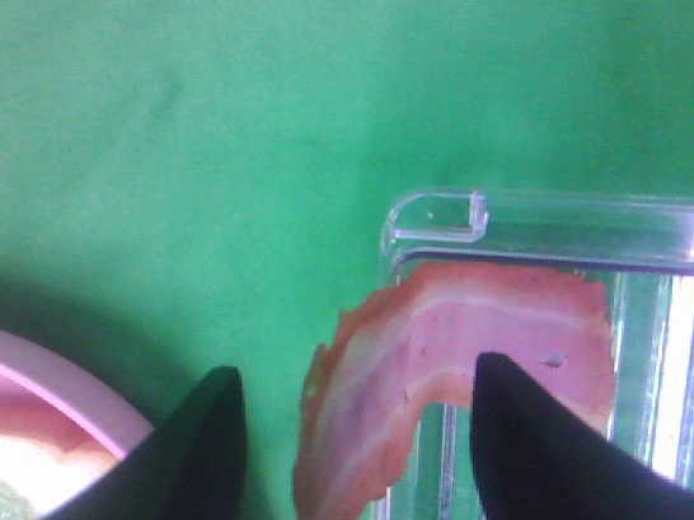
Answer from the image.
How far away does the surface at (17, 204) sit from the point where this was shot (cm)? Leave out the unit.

21.0

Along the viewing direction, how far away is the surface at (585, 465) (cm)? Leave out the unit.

8.1

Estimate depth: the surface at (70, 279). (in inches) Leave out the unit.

8.3

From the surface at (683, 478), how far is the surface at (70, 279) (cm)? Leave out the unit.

20.1

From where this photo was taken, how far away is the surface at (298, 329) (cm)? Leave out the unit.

20.3

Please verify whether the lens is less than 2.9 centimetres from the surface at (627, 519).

No.

